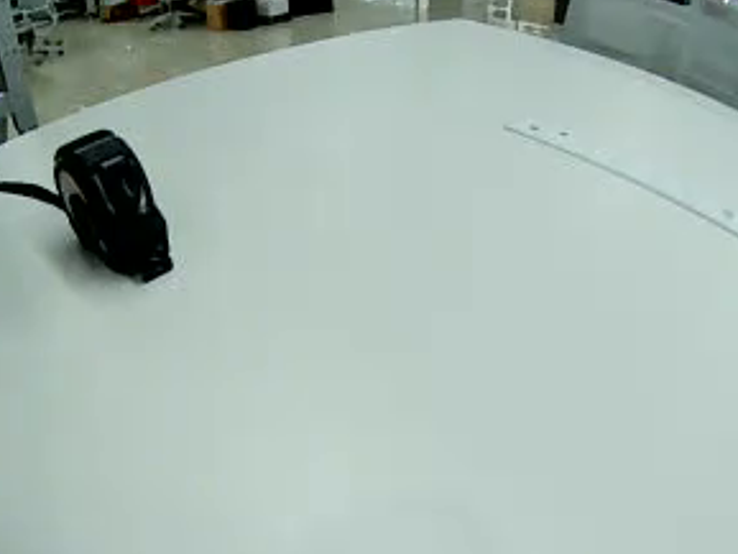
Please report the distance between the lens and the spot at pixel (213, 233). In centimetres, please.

Its depth is about 37 centimetres.

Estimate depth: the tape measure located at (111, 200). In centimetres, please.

The depth is 30 centimetres.

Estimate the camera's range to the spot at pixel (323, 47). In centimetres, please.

The spot at pixel (323, 47) sits about 84 centimetres away.

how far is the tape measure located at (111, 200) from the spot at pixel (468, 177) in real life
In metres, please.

Straight line: 0.29 metres.

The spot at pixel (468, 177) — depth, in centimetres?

It's about 46 centimetres away.

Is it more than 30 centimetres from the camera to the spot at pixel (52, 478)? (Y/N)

N.

